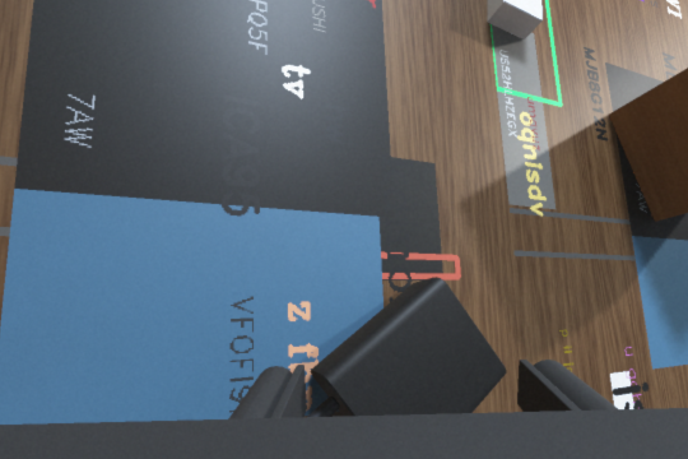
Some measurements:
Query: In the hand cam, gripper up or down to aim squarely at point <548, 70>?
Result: The gripper should go up.
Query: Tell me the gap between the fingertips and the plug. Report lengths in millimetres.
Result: About 7 millimeters.
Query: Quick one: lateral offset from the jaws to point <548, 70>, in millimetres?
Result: Looks like 76 millimeters to the right.
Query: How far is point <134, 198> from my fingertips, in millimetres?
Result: Point <134, 198> is 94 millimeters away.
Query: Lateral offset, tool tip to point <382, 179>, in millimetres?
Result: I'd say 7 millimeters to the left.
